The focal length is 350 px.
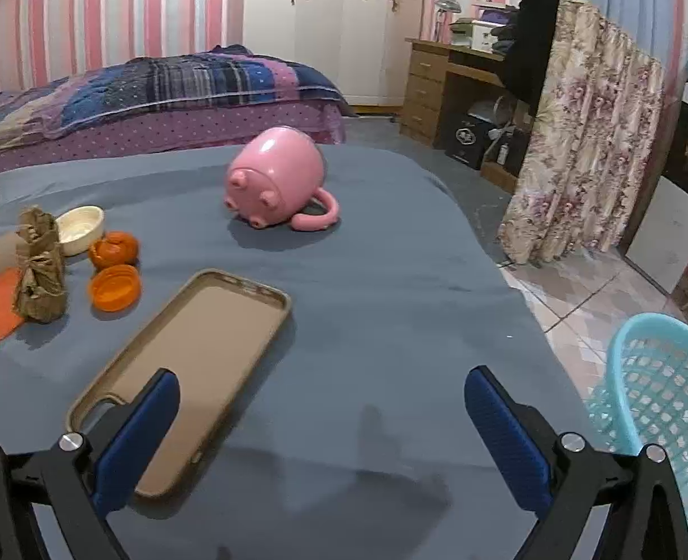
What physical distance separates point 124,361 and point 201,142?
3.500 ft

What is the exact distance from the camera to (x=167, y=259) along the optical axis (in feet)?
0.815

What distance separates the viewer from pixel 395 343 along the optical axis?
21.2 cm

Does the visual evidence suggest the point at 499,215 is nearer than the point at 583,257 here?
No

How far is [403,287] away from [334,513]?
0.538 feet

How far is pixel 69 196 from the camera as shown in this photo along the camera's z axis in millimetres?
295

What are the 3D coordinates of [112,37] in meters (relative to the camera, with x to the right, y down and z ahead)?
(-1.853, -1.970, 1.835)

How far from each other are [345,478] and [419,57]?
8.284 feet

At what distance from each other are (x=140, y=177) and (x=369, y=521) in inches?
15.07

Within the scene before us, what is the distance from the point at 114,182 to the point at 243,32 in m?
2.331

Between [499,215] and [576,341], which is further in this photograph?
[499,215]

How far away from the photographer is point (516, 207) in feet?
3.439

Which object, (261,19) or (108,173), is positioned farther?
(261,19)

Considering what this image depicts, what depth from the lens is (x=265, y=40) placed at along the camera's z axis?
79.95 inches

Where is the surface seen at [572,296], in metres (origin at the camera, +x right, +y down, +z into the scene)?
(0.850, 0.068, 1.090)

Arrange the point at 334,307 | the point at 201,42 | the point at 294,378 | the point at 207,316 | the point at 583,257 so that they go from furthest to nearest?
the point at 201,42 > the point at 583,257 > the point at 334,307 > the point at 207,316 > the point at 294,378

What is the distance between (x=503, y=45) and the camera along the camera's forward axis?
144.1cm

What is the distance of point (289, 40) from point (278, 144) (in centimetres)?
248.5

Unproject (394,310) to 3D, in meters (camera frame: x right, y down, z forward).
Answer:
(0.034, 0.021, 0.234)

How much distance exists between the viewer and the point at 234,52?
1.918 meters

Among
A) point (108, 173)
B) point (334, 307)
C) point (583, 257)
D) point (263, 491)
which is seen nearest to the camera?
point (263, 491)

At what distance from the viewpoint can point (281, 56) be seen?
216.4 cm

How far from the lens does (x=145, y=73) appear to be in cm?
98.1
